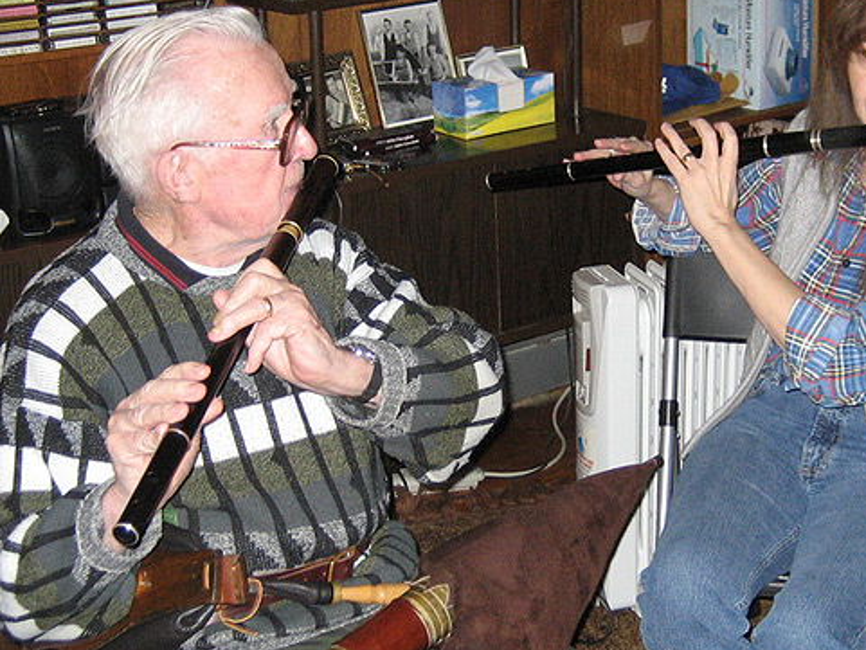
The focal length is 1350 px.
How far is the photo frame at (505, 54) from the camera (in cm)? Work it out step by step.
Edge pixels: (455, 64), (527, 56)
Real span ≈ 15.9 cm
Apparent span = √((527 - 455)² + (64 - 56)²) = 72 px
Distance from the camera = focal length × real span / apparent span = 1350 × 15.9 / 72 = 298.1 cm
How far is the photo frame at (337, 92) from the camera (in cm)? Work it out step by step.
Edge pixels: (328, 55), (349, 132)
Real span ≈ 16.6 cm
Apparent span = √((349 - 328)² + (132 - 55)²) = 80 px
Distance from the camera = focal length × real span / apparent span = 1350 × 16.6 / 80 = 280.1 cm
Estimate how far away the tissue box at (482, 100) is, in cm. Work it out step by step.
Edge pixels: (433, 112), (555, 95)
Real span ≈ 25.6 cm
Apparent span = √((555 - 433)² + (112 - 95)²) = 123 px
Distance from the camera = focal length × real span / apparent span = 1350 × 25.6 / 123 = 281.0 cm
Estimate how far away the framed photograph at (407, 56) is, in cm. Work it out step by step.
Edge pixels: (400, 6), (424, 122)
Real span ≈ 25.3 cm
Apparent span = √((424 - 400)² + (122 - 6)²) = 118 px
Distance from the camera = focal length × real span / apparent span = 1350 × 25.3 / 118 = 289.4 cm
